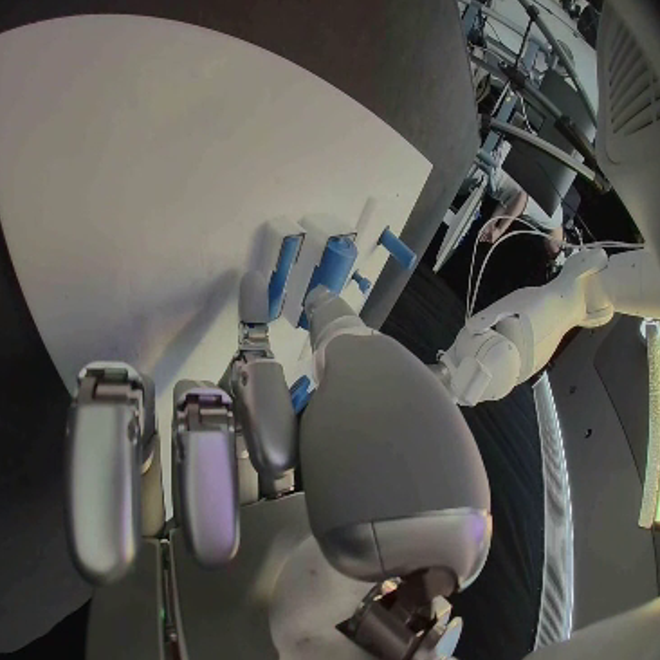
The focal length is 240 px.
Operator: Estimate the real-world distance between the surface at (229,244) and the block located at (332,260). Give it in inches.
Robot: 2.6in.
Operator: Check whether the distance from the camera to the block located at (332,260) exceeds 10in.
Robot: Nope.
Operator: Estimate the camera's range to the surface at (98,314). Give it in inches.
Robot: 2.5in.
